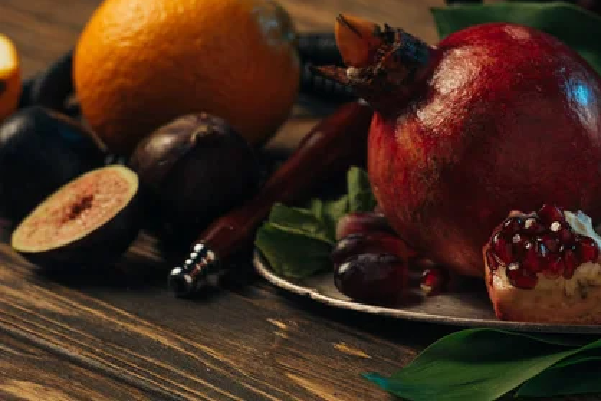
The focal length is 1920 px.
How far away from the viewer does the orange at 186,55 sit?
The distance from the camera to the orange at 186,55 is 752 mm.

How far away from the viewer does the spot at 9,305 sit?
The distance from the camera to the spot at 9,305 is 681 mm.

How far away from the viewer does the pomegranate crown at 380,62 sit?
The distance from the camera to the pomegranate crown at 380,62 is 649 mm.

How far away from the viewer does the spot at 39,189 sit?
The distance from the camera to the spot at 39,189 is 730 mm.

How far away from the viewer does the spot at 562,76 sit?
The distance from the camera to the spot at 562,76 is 654 mm.

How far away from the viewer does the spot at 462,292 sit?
The distance from the camera to the spot at 462,292 is 663 mm.

